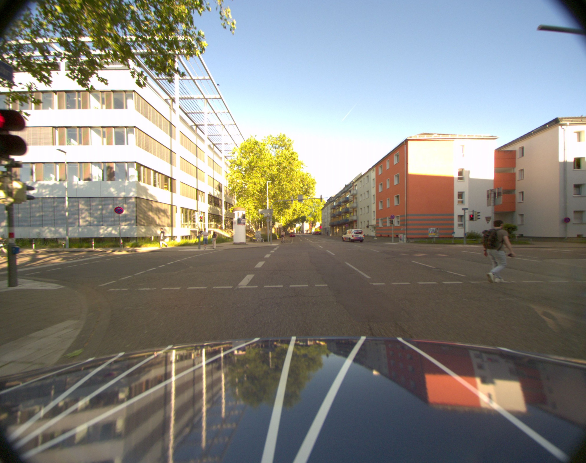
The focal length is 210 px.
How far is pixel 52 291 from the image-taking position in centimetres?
589

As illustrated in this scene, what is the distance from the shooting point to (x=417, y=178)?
24.2m

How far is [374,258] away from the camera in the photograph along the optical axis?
37.7 feet

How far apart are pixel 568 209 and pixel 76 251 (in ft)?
152

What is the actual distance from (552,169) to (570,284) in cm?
2645

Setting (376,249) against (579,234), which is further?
(579,234)

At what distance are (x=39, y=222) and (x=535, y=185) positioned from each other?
55.1m

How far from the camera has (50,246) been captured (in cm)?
1912

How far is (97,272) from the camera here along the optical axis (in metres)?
8.43

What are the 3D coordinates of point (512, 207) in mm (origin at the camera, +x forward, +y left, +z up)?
(25895, -27513, 3289)

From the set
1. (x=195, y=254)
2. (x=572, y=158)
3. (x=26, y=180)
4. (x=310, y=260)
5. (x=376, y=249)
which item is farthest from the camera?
(x=26, y=180)

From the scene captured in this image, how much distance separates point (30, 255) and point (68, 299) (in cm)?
1579

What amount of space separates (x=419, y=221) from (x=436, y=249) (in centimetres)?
921

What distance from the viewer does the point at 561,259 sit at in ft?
37.2

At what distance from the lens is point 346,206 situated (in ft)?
180

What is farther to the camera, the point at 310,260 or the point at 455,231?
the point at 455,231

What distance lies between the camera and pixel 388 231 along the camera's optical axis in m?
29.7

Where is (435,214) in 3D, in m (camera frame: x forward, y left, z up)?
(24.32, -16.75, 2.28)

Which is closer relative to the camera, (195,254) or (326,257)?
(326,257)

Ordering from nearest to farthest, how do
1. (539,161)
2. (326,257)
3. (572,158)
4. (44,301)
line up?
(44,301) < (326,257) < (572,158) < (539,161)

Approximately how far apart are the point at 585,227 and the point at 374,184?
22858 mm

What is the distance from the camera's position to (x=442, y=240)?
72.7ft

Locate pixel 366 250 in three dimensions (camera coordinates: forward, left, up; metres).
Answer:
(16.17, -5.66, -1.28)
